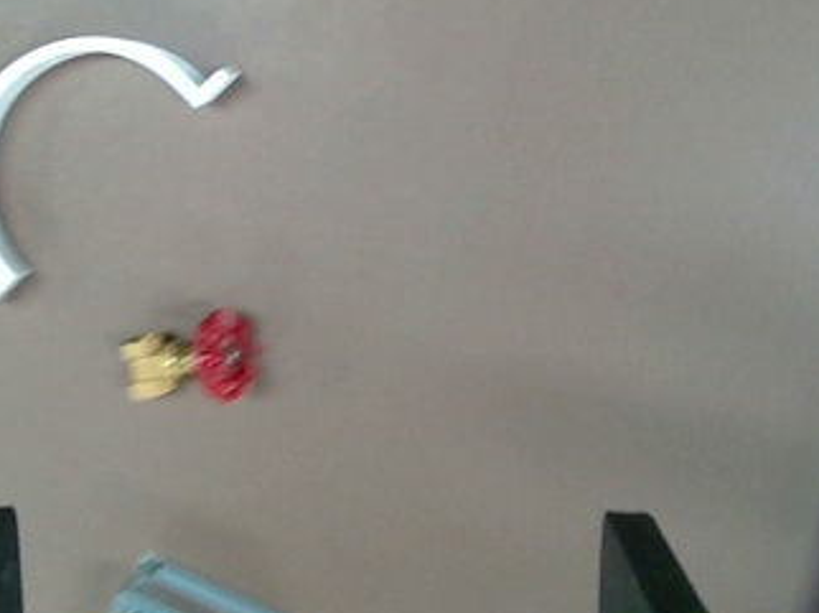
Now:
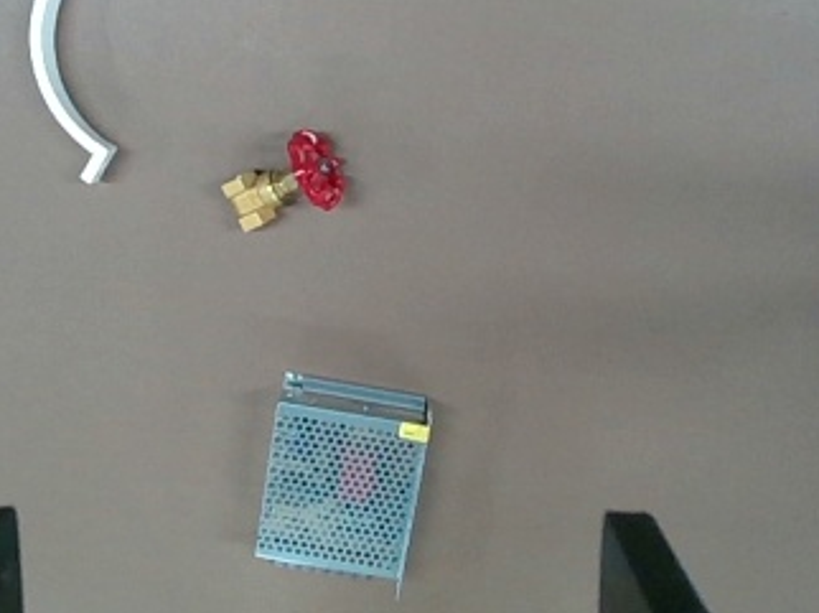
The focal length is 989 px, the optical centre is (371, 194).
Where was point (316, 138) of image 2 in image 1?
[234, 322]
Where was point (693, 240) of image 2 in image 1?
hidden
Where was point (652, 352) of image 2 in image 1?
out of view
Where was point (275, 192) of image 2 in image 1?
[178, 366]
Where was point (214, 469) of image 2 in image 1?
out of view
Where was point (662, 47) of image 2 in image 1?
[626, 318]
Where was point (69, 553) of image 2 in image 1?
out of view
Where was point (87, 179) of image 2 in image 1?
out of view
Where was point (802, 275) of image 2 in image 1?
[720, 599]
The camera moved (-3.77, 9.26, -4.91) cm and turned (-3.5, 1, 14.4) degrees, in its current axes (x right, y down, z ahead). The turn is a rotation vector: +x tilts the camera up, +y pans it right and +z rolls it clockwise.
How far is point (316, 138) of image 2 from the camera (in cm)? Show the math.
In image 1: (234, 322)
Lens distortion: small
Without the rotation = (234, 322) rotated by (3.5, -1, -14.4) degrees = (246, 294)
Disparity in y = 294 - 138 = 156 px
Pixels from centre = 294 - 194 = 100 px
Depth = (focal length * move down - pixels from centre * move ahead) / disparity = (989 * 9.26 - 100 * (-4.91)) / 156 = (9158.14 - (-491)) / 156 = 9649.14 / 156 = 61.9 cm
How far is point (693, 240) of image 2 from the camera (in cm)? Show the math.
In image 1: hidden, so can't triangulate
Depth by eye: about 64.0 cm
